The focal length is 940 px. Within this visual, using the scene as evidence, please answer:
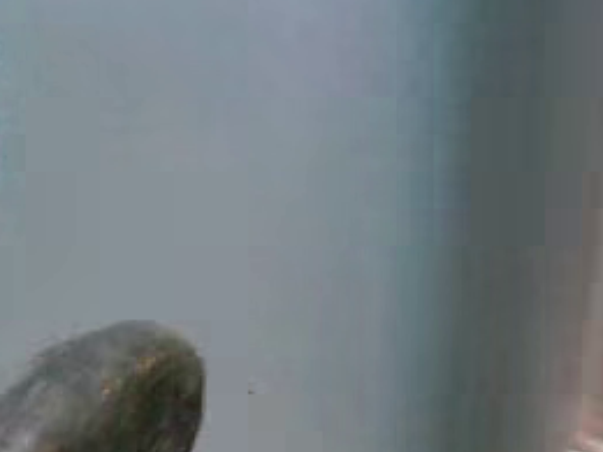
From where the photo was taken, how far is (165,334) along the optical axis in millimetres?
103

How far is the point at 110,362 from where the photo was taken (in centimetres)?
8.6

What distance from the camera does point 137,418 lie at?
84 mm

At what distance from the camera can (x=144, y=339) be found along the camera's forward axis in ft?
0.315
